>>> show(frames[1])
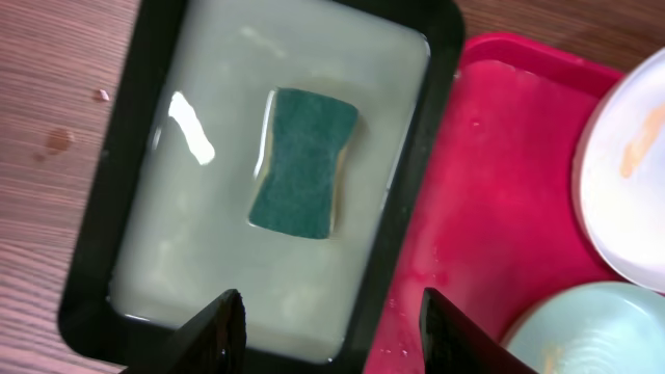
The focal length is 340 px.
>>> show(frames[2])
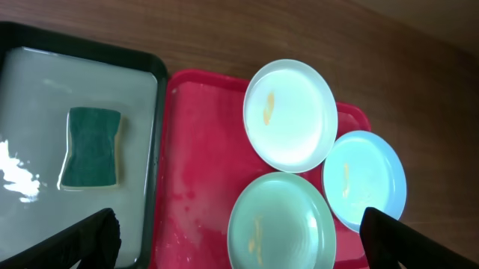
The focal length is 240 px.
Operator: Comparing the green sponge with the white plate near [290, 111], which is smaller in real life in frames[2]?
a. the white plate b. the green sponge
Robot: b
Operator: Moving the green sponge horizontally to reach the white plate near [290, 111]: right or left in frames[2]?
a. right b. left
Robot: a
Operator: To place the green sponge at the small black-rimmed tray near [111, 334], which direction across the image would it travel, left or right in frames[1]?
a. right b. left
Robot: b
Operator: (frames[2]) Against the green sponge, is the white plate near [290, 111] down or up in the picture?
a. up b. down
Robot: a
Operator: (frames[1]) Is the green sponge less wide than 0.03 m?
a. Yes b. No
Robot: b
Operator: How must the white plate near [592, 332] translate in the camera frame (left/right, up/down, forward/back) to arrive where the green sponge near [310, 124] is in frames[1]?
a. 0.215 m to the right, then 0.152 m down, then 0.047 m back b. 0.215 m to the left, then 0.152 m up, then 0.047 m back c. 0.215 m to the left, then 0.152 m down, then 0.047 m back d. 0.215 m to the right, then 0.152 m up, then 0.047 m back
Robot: b
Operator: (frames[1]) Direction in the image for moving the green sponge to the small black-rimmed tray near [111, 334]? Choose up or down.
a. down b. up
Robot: a
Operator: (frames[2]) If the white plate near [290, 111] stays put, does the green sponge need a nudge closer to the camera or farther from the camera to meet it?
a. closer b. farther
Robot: b
